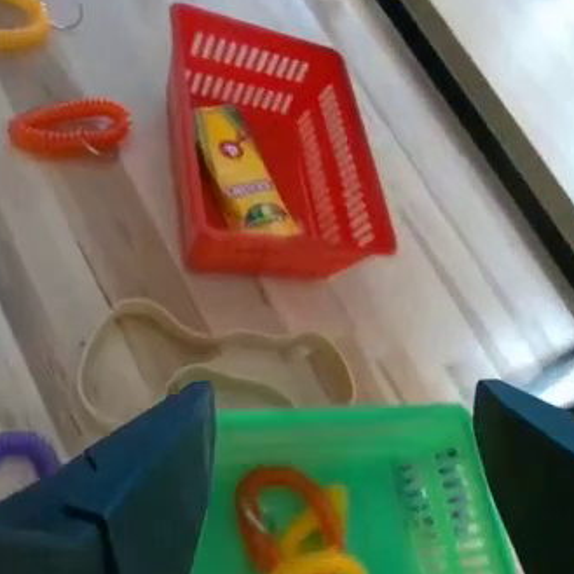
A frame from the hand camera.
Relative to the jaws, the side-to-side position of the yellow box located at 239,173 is 4.7 cm to the left.
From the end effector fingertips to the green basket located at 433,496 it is 20.1 cm.
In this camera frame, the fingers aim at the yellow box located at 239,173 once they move up.
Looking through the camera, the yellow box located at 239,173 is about 32.5 cm away.
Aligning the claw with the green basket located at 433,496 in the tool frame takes 5.5 cm to the right and 13.6 cm down.
